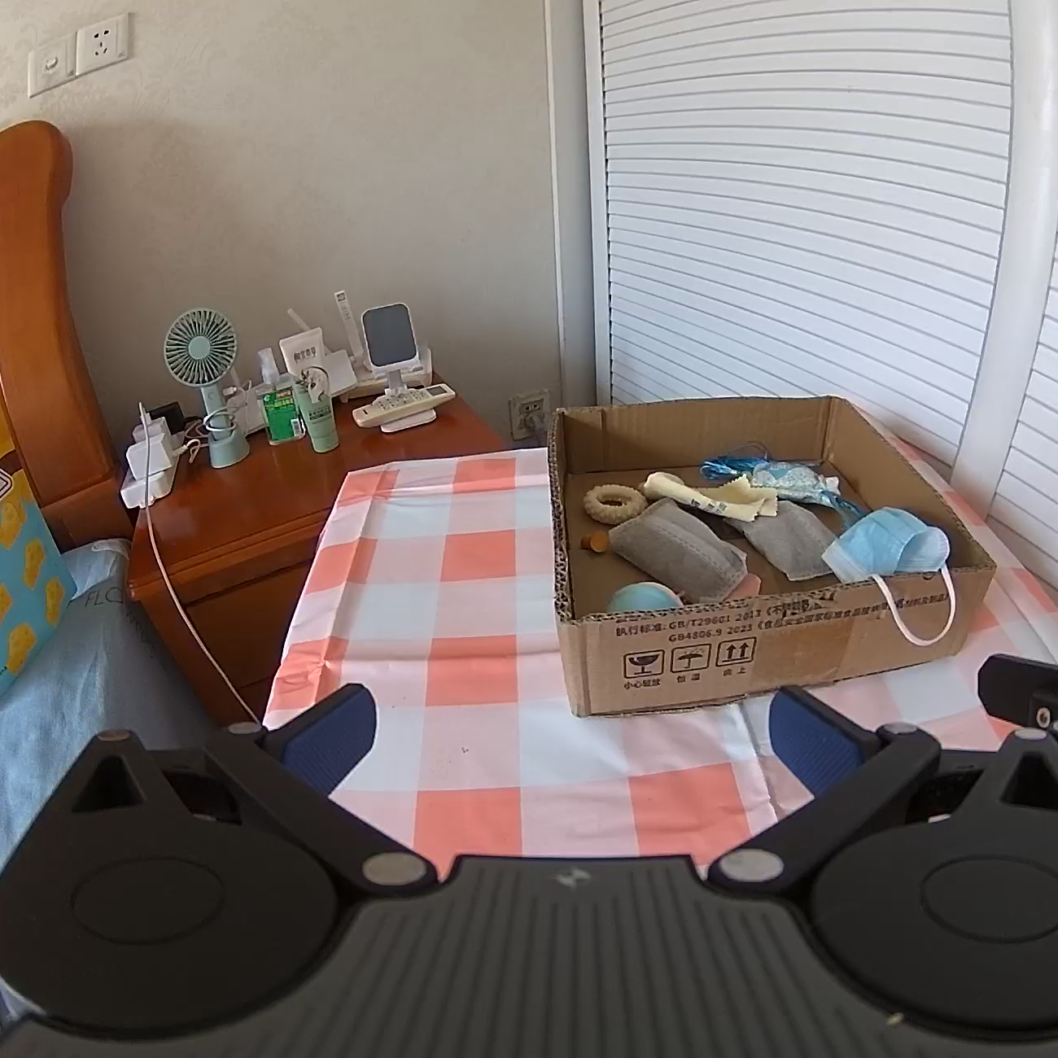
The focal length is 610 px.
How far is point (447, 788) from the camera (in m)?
0.300
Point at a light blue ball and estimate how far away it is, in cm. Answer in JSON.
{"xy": [649, 592], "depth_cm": 32.5}
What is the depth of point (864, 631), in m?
0.304
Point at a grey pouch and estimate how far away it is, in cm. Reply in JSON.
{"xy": [662, 541], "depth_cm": 39.5}
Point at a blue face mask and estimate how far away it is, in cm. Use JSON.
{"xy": [889, 541], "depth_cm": 31.8}
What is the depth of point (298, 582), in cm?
63.9
